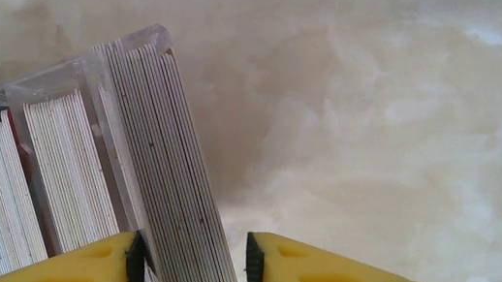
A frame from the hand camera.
Query: Need depth of the end cards @ <165, 161> from the camera.
1) 7 centimetres 2) 10 centimetres
Result: 2)
Query: Per the end effector's camera, does it need to go up or down to point at the end cards @ <165, 161>?
1) up 2) down
Result: 1)
